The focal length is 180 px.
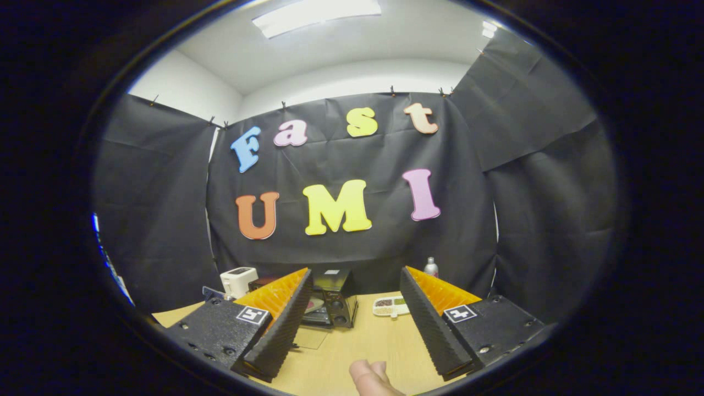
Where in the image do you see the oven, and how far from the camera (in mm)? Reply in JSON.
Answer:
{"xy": [335, 300], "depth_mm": 440}

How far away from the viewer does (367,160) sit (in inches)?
36.52

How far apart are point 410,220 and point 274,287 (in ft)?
2.677

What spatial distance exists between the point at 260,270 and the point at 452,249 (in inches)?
42.35

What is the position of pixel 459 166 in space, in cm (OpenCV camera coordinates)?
(59.3, -22.0, 84.5)

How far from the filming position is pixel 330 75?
123.6 cm

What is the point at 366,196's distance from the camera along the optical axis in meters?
0.898

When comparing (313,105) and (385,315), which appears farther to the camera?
(313,105)

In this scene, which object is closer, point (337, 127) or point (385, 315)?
point (385, 315)

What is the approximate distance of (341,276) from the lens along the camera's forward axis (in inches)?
21.77

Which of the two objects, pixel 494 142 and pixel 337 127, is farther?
pixel 337 127

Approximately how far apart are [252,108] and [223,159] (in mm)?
849

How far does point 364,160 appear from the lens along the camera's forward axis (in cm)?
92.8

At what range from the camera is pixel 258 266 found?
0.866 metres

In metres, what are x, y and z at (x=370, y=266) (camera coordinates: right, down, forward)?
(0.085, 0.371, 0.834)

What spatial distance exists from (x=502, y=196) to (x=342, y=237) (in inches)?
34.67

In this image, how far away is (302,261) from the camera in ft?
2.852

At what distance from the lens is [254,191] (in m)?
0.947
